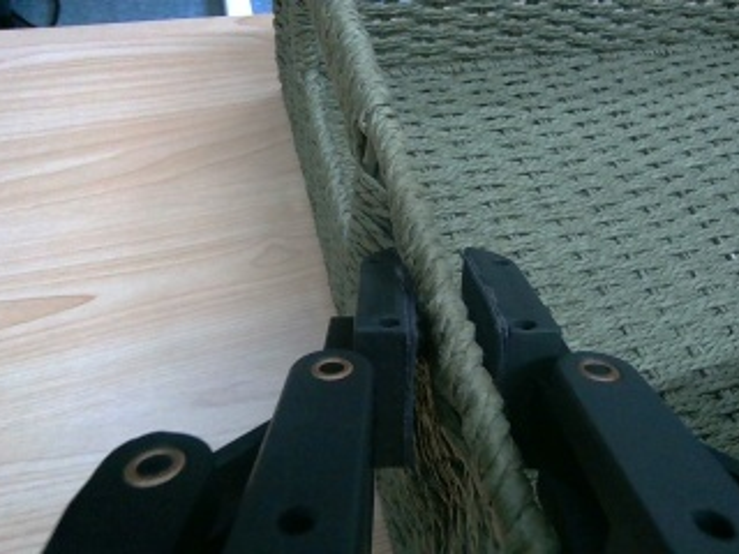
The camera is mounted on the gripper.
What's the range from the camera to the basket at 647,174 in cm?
24.5 centimeters
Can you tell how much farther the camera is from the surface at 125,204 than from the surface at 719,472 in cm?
17.6 centimeters
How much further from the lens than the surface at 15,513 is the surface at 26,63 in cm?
12.1 centimeters
